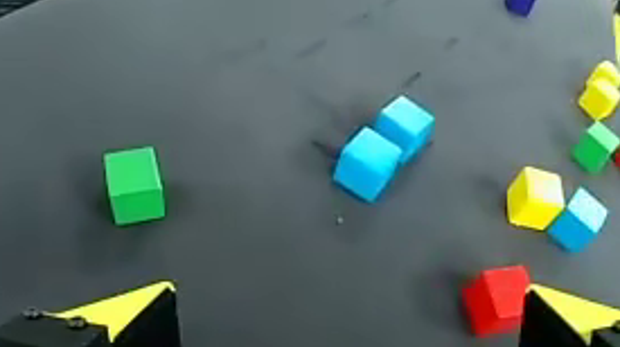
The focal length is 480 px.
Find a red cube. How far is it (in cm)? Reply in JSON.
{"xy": [494, 298], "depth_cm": 24.0}
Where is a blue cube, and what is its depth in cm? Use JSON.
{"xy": [368, 158], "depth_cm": 29.2}
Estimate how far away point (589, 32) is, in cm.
60.0
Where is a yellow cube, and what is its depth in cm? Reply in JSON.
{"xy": [535, 197], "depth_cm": 30.2}
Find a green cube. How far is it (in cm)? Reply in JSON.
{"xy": [134, 176], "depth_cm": 24.0}
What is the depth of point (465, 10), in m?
0.538
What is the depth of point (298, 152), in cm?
32.3
